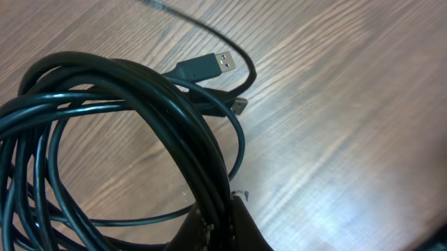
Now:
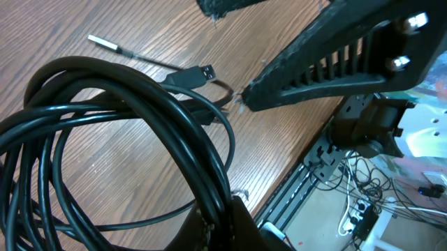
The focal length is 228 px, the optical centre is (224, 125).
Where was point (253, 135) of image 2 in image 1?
[376, 191]
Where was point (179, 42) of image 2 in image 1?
[302, 59]
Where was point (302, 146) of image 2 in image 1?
[446, 217]
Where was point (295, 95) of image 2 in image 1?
moved
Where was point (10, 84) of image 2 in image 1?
hidden
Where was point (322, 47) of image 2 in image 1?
moved
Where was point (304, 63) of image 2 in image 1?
moved
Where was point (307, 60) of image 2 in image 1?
moved
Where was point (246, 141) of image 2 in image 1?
[366, 197]
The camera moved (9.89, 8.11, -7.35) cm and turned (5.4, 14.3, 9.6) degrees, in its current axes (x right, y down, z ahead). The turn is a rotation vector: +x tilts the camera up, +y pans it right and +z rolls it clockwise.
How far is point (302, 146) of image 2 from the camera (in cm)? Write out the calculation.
In image 1: (446, 217)
Lens distortion: small
Without the rotation = (446, 217) rotated by (-5.4, -14.3, -9.6) degrees = (371, 195)
Shift in x = 371 - 302 = 69 px
Pixels from centre = 371 - 224 = 147 px
Depth = (focal length * move right - pixels from centre * move ahead) / shift = (228 * 9.89 - 147 * (-7.35)) / 69 = (2254.92 - (-1080.45)) / 69 = 3335.37 / 69 = 48.3 cm
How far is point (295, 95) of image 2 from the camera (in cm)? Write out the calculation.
In image 1: it moved, so can't triangulate
Estimated depth ≈ 10.6 cm
